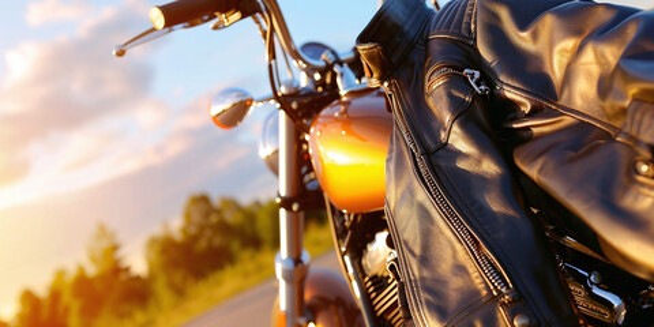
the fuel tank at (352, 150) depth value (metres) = 2.172
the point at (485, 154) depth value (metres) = 1.727
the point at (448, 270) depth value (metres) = 1.750
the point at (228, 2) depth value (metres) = 2.319
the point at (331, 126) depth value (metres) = 2.217
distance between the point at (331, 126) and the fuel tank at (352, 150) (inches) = 3.2
